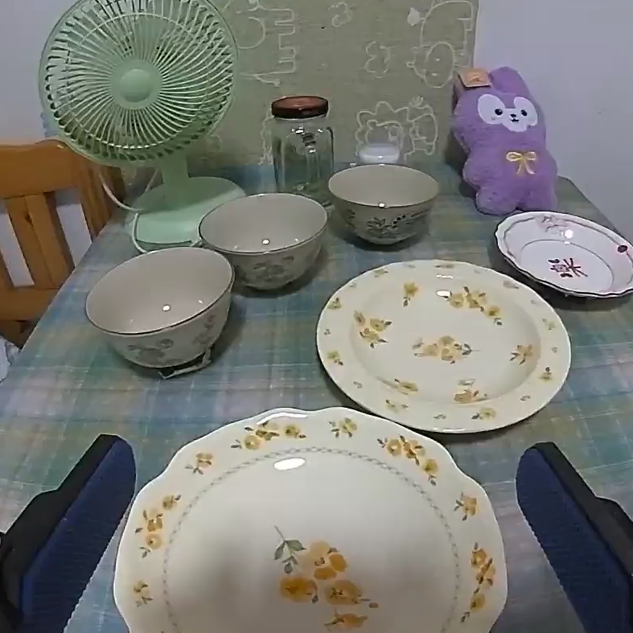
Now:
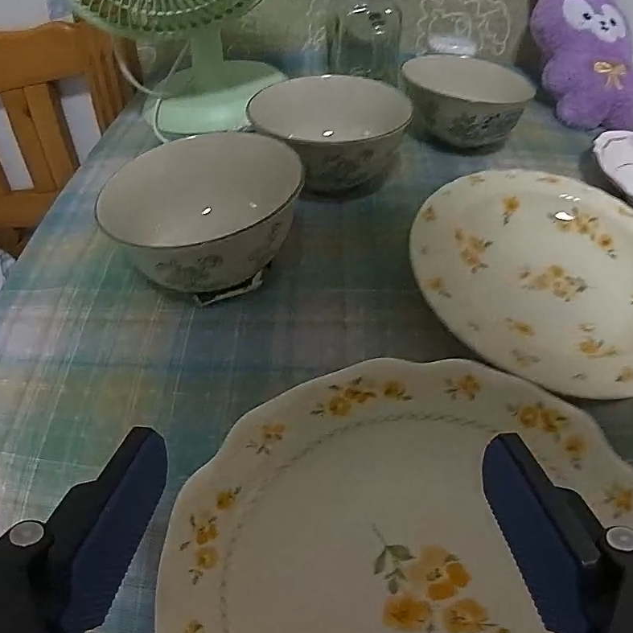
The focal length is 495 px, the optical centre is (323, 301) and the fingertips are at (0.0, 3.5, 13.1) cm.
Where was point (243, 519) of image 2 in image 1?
[182, 518]
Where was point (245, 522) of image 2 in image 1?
[184, 520]
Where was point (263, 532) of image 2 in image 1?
[196, 528]
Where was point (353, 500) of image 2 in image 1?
[262, 508]
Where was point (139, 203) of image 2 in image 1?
[117, 302]
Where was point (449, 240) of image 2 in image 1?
[350, 323]
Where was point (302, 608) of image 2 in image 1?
[220, 580]
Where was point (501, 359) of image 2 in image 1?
[375, 407]
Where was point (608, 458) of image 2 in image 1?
[456, 476]
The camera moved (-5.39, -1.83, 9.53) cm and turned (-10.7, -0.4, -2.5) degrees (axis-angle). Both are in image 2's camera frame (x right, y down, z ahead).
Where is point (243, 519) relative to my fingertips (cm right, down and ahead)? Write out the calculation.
In image 1: (182, 518)
Lens distortion: too large to triangulate
Depth by eye: about 19.6 cm
Right of the camera: about -3.4 cm
Down from the camera: about 9.4 cm
From the fingertips = (right, down, depth) - fingertips = (-3.4, 9.4, 19.6) - (0.0, 3.5, 13.1) = (-3.4, 5.9, 6.5) cm
Between the fingers? no
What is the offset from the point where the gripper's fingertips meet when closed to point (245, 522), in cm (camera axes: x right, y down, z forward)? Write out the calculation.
In image 1: (184, 520)
Lens distortion: too large to triangulate
Depth by eye: about 19.5 cm
Right of the camera: about -3.3 cm
Down from the camera: about 9.5 cm
From the fingertips = (right, down, depth) - fingertips = (-3.3, 9.5, 19.5) - (0.0, 3.5, 13.1) = (-3.3, 6.0, 6.4) cm
Between the fingers? no
